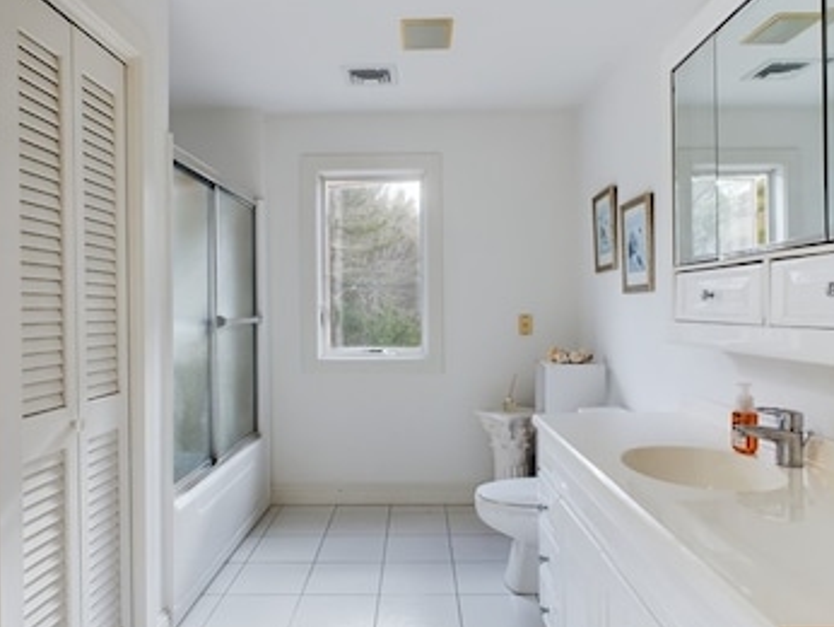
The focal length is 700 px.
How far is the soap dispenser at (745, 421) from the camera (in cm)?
175.9
